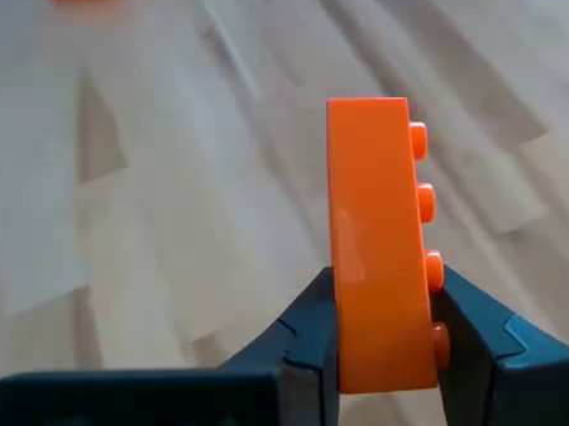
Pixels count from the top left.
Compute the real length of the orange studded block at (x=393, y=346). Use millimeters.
It measures roughly 66 mm.
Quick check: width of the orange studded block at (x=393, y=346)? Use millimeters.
Best guess: 20 mm.
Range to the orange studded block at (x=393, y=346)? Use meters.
About 0.08 m from the camera.
